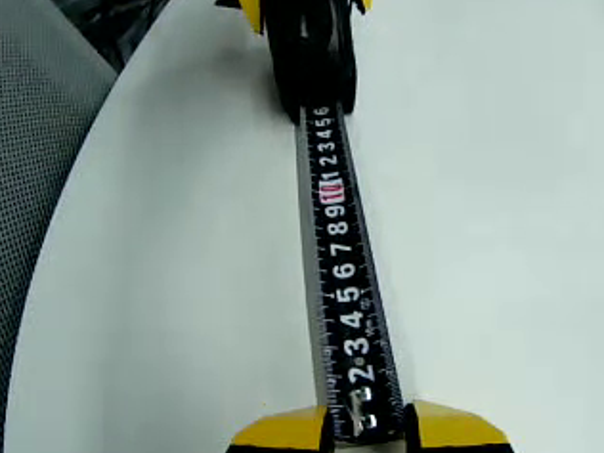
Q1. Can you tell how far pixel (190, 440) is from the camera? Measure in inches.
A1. Approximately 5 in

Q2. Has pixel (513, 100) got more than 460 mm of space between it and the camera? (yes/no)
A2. No

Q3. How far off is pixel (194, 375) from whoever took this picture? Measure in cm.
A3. Approximately 14 cm

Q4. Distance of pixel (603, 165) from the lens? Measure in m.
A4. Approximately 0.17 m

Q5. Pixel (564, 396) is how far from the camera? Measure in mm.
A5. Approximately 112 mm

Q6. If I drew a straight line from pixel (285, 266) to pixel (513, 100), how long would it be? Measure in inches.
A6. Approximately 6 in

